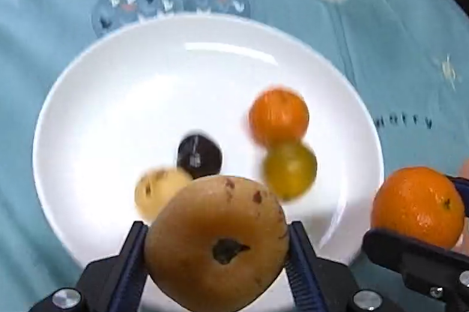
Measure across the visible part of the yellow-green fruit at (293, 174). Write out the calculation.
Real span ≈ 4.0 cm
Opposite edges: (274, 144), (306, 193)
Span in pixels = sqrt((306 - 274)^2 + (193 - 144)^2) = 59 px
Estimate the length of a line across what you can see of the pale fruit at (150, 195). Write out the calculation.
Real span ≈ 3.7 cm
Opposite edges: (136, 210), (176, 168)
Span in pixels = sqrt((176 - 136)^2 + (210 - 168)^2) = 58 px
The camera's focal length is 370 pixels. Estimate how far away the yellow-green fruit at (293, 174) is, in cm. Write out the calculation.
Distance = focal length * real span / span in pixels = 370 * 4.0 / 59 = 25.1 cm
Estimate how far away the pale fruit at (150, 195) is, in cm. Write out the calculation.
Distance = focal length * real span / span in pixels = 370 * 3.7 / 58 = 23.6 cm
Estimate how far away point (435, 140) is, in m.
0.318
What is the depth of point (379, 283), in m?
0.238
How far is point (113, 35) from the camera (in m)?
0.295
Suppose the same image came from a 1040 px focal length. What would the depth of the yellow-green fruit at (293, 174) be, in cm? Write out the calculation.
Distance = focal length * real span / span in pixels = 1040 * 4.0 / 59 = 70.5 cm
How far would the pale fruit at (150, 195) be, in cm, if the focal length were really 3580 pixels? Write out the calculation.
Distance = focal length * real span / span in pixels = 3580 * 3.7 / 58 = 228.4 cm
